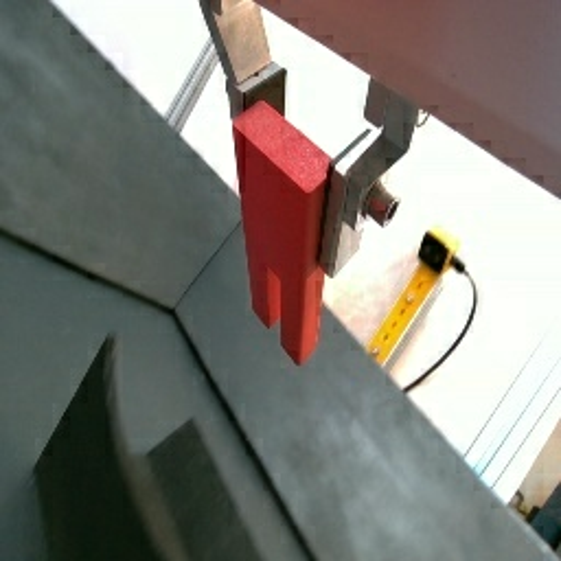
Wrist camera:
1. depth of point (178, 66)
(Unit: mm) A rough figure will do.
Its depth is about 991 mm.
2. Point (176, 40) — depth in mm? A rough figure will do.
I'd say 960 mm.
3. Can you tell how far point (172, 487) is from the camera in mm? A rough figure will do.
245 mm from the camera.
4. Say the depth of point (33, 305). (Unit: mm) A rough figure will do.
Maybe 292 mm.
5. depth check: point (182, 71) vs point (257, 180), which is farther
Point (182, 71) is the more distant one.
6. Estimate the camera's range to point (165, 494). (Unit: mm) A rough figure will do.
Point (165, 494) sits about 242 mm away.
